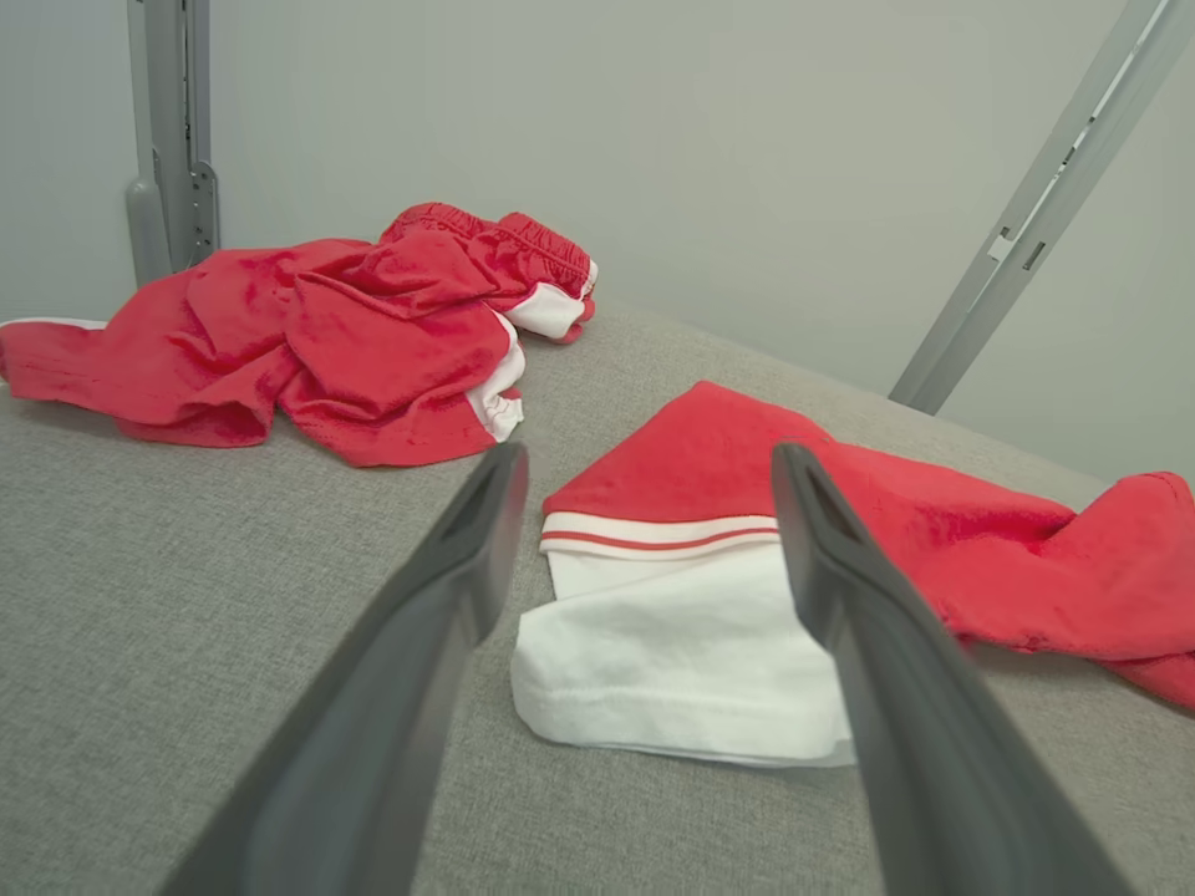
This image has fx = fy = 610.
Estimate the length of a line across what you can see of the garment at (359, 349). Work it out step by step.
True size ≈ 26.4 cm
Endpoints: (96, 410), (590, 296)
Size in pixels = √((590 − 96)² + (410 − 296)²) = 507 px
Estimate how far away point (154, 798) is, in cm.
15.5
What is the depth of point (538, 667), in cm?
18.3
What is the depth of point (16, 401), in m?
0.24
